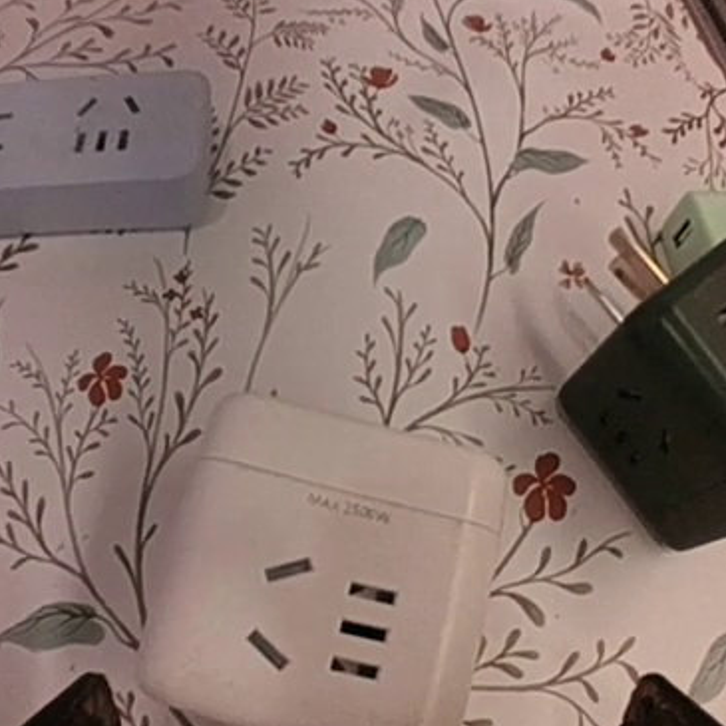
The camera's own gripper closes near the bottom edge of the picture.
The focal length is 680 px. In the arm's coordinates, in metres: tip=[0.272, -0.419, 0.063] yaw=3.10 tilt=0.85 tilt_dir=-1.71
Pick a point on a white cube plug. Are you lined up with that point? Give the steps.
White cube plug: pixel (327, 579)
Where the gripper would land if lowered vertically: (367, 718)
Error right in the image ≈ -0.007 m
Error up in the image ≈ 0.023 m
Image right, in the arm's axes = (cos(yaw), sin(yaw)) = (cos(3.10), sin(3.10)) = (-0.999, 0.042)
Image up, in the arm's axes = (-sin(yaw), cos(yaw)) = (-0.042, -0.999)
Move = error right × image right + error up × image up = -0.007 × (-0.999, 0.042) + 0.023 × (-0.042, -0.999) = (0.006, -0.023) m
New position = tip + move = (0.272, -0.419) + (0.006, -0.023) = (0.278, -0.442) m
Length of the move = √(0.006² + (-0.023)²) = 0.024 m
Lined up (within 0.02 m)? 0.024 ≥ 0.02, so no
